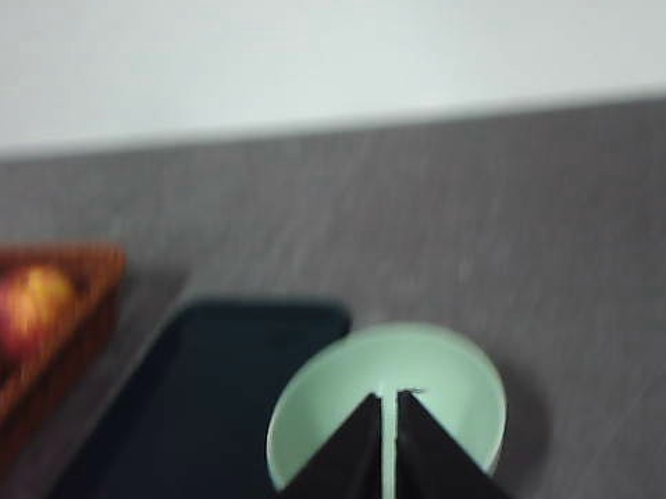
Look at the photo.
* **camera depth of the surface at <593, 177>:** 56 centimeters
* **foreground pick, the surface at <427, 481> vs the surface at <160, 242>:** The surface at <427, 481>
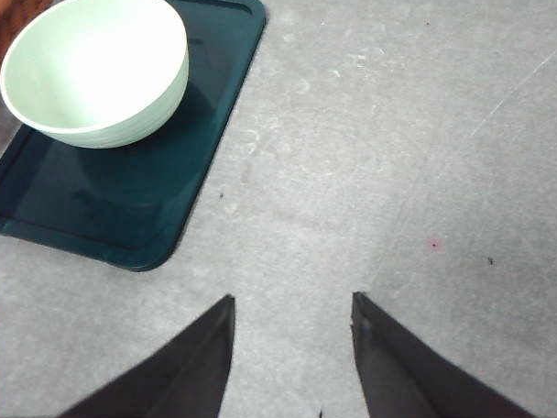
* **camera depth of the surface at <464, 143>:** 31 centimeters
